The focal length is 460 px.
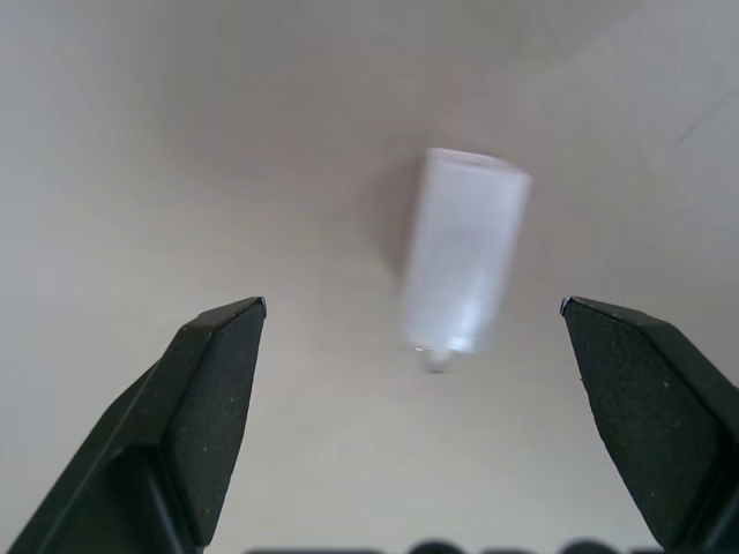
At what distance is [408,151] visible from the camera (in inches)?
5.15

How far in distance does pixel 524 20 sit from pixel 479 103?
0.074 feet

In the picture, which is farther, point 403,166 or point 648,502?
point 403,166

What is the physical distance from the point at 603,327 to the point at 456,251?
5.8 cm

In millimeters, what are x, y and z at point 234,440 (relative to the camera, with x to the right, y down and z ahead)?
(-25, 30, 83)

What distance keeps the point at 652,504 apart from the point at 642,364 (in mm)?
23

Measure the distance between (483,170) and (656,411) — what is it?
0.261ft

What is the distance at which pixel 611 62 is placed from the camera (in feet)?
0.39

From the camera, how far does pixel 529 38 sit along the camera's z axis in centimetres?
11.8

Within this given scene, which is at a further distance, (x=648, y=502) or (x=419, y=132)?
(x=419, y=132)

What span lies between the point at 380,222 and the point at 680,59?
0.09m

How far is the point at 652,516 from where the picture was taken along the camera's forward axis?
0.07m

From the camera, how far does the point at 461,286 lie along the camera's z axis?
5.50 inches

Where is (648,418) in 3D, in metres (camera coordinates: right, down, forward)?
(0.045, 0.023, 0.074)

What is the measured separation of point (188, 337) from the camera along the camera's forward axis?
7.4 centimetres

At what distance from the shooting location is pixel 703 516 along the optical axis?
6.3cm

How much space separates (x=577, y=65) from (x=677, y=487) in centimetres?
10.2

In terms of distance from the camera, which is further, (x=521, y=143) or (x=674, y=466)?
(x=521, y=143)

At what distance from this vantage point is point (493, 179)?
13.0cm

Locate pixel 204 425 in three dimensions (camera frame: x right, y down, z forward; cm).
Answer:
(-2.5, 2.2, 6.8)

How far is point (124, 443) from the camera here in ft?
0.19
